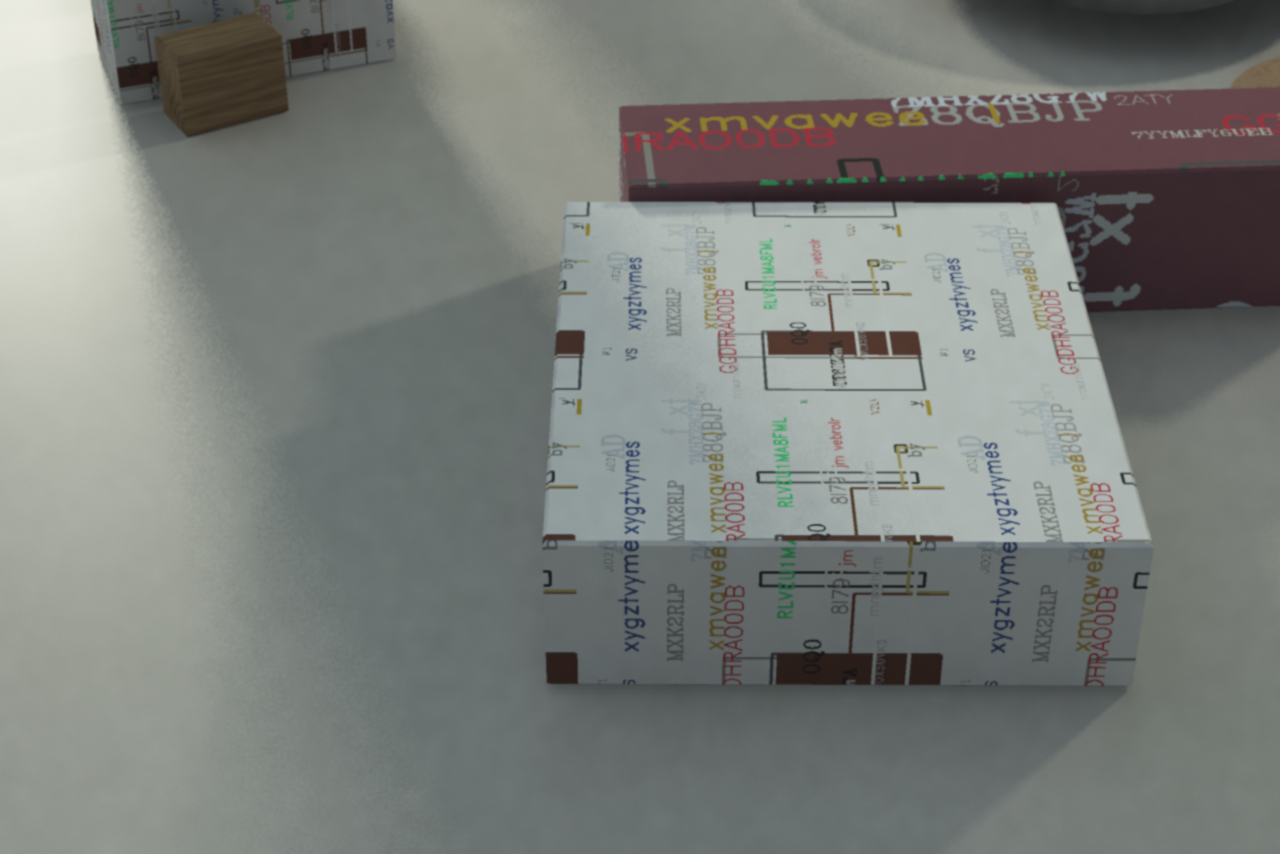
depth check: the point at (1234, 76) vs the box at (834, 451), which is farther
The point at (1234, 76).
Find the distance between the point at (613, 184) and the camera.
Depth: 68.3 cm.
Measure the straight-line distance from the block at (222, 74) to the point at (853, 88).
Approximately 19.6 cm.
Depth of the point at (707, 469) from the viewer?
About 50.0 cm from the camera.
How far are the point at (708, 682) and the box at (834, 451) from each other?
Looks like 5.7 cm.
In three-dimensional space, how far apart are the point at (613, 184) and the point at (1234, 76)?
approx 21.0 cm
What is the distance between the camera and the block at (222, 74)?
Its depth is about 70.1 cm.
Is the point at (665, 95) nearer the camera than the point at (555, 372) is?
No.
